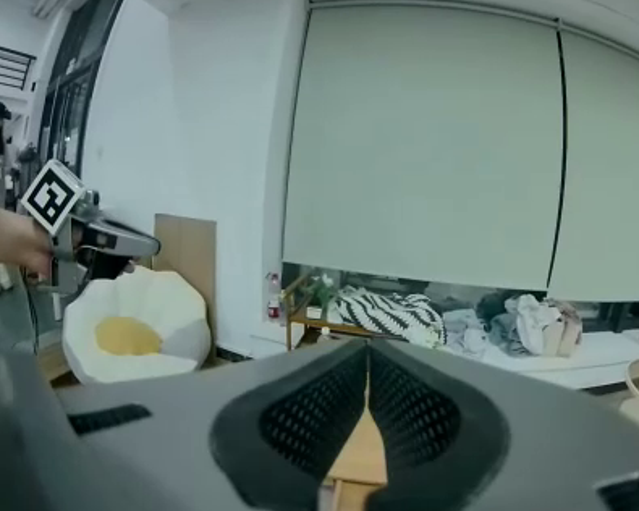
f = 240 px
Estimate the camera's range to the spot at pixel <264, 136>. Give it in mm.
Its depth is about 1392 millimeters.

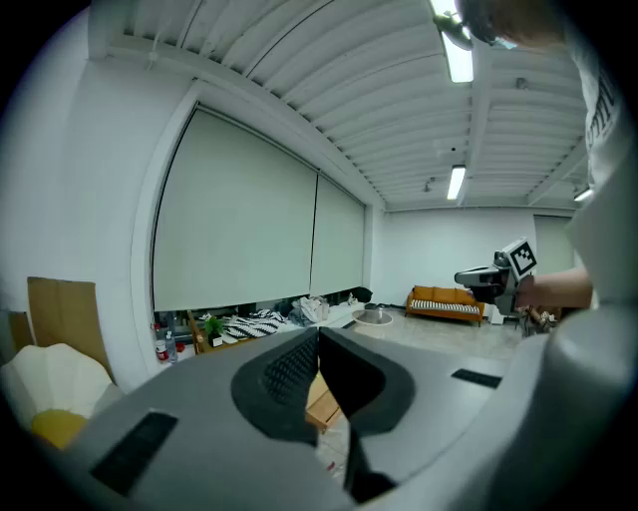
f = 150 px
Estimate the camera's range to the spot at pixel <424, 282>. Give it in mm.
Its depth is about 3311 millimeters.

